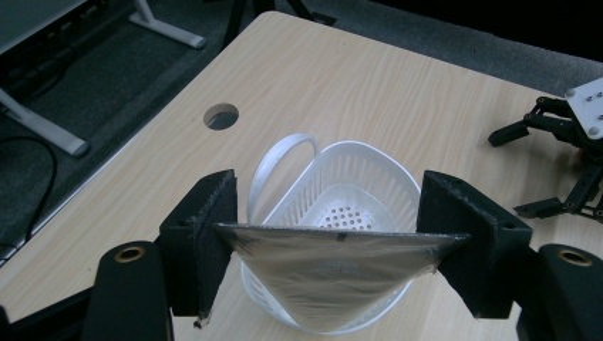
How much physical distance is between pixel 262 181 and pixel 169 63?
1.489 meters

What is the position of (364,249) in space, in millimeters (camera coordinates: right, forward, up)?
(15, 73, -19)

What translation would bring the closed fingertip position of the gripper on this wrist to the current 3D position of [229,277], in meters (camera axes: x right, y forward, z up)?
(-0.084, 0.206, -0.105)

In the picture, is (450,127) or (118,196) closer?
(118,196)

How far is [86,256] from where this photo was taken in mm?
336

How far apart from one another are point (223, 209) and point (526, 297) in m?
0.078

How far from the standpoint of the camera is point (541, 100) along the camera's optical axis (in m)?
0.351

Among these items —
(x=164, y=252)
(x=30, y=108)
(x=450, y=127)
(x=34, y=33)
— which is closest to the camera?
(x=164, y=252)

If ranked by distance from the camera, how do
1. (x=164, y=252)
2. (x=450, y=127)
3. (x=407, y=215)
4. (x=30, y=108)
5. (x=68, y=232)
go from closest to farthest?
(x=164, y=252), (x=407, y=215), (x=68, y=232), (x=450, y=127), (x=30, y=108)

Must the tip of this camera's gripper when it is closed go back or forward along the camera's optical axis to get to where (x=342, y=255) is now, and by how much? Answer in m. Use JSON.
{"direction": "back", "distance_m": 0.037}

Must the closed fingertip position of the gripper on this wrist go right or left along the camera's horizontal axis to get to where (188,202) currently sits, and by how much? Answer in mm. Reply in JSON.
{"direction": "left", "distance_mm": 40}

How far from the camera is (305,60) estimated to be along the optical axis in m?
0.485

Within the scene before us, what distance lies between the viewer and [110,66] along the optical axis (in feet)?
4.832

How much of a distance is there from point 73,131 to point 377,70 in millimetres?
1338

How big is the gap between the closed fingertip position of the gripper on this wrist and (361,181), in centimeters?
21.1

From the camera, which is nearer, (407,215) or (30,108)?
(407,215)

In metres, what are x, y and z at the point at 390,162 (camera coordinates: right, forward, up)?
(0.078, 0.267, 0.006)

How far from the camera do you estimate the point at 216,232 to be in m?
0.080

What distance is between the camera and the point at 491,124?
41.0 cm

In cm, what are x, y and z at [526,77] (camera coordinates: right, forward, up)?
(95.1, 127.9, 38.8)

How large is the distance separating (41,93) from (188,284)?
5.919 ft

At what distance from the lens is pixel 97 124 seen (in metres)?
1.290

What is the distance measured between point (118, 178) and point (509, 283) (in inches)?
16.60

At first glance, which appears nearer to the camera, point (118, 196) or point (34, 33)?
point (118, 196)

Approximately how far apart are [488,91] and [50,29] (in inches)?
77.94

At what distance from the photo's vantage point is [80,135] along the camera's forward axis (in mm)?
1262

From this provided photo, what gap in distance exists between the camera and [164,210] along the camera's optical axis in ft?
1.184
